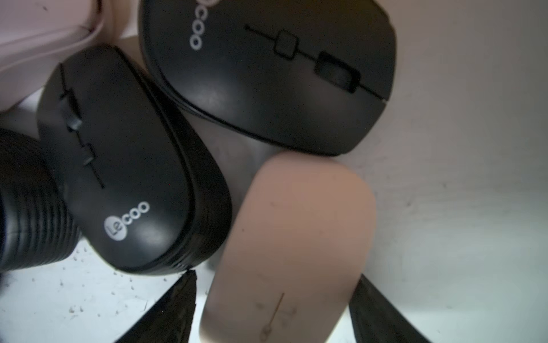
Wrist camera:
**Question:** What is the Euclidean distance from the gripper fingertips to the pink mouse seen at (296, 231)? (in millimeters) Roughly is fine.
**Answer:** 35 millimeters

